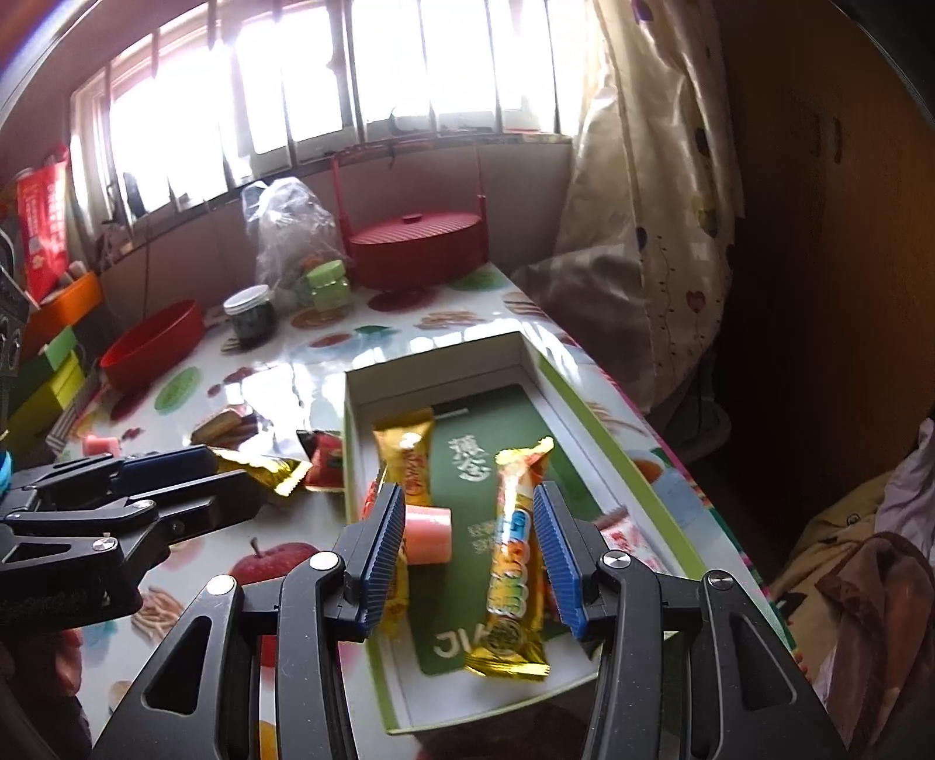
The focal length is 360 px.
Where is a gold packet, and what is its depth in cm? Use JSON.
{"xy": [404, 437], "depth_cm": 21.1}
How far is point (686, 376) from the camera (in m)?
0.547
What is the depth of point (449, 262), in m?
0.487
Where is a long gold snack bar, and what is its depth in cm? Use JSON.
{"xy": [511, 650], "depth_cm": 12.3}
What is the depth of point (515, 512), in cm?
17.3
